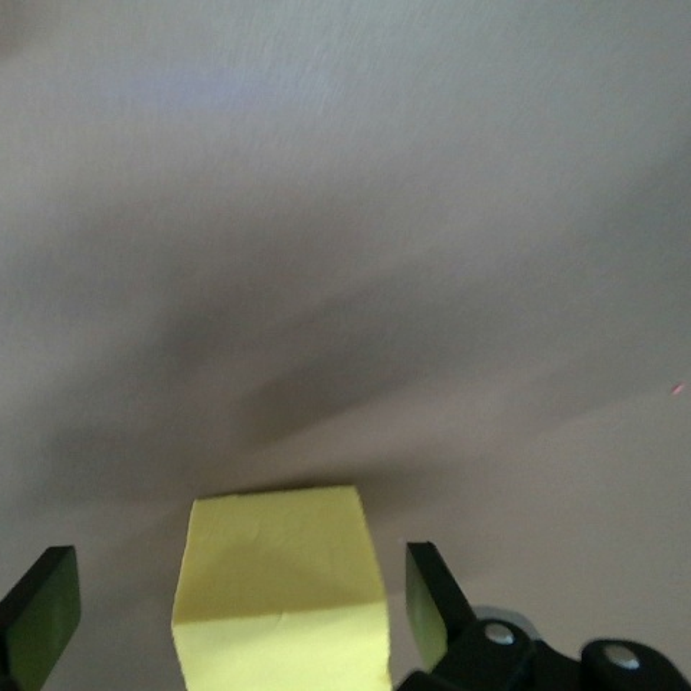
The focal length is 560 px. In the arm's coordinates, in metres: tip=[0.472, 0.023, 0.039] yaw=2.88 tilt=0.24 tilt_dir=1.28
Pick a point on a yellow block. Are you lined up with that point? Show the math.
Yellow block: at (281, 611)
Where the gripper would land: (250, 468)
Offset right in the picture ≈ 0.011 m
Offset up in the picture ≈ -0.013 m
Picture right, in the arm's axes = (cos(yaw), sin(yaw)) = (cos(2.88), sin(2.88)) = (-0.966, 0.259)
Picture up, in the arm's axes = (-sin(yaw), cos(yaw)) = (-0.259, -0.966)
Move = offset right · picture right + offset up · picture up = 0.011 · (-0.966, 0.259) + (-0.013) · (-0.259, -0.966) = (-0.007, 0.015) m
New position = tip + move = (0.472, 0.023) + (-0.007, 0.015) = (0.465, 0.038) m
Distance to move = √((-0.007)² + 0.015²) = 0.017 m
Lined up (within 0.02 m)? 0.017 < 0.02, so yes
